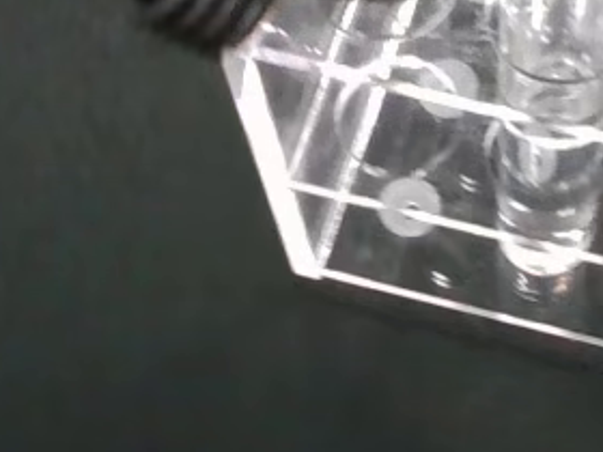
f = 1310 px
> What's the camera depth reading for the test tube @ (556, 113), in cm?
18.1 cm.
> How far does the point at (192, 371) lie from the point of view of this shot, in cm?
22.8 cm.
> How far from the point at (216, 382) is the test tube @ (556, 113), in cm?
8.0 cm.
> What's the depth of the point at (121, 401) in this frame, in cm?
22.7 cm.
> Work out how far the point at (274, 89) is from the point at (134, 125). I need it in cm.
6.8 cm.
> What distance separates the point at (89, 311) from the camera, in cm?
23.6 cm.
